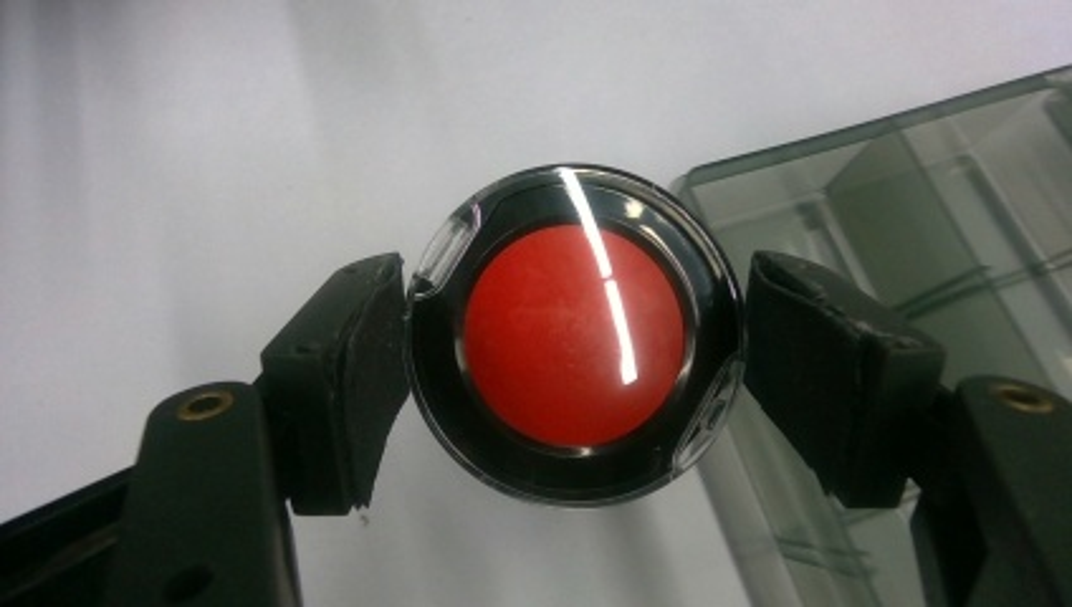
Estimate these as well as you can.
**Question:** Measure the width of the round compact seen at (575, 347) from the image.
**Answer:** About 5.4 centimeters

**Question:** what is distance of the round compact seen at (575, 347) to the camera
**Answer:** About 8.8 centimeters

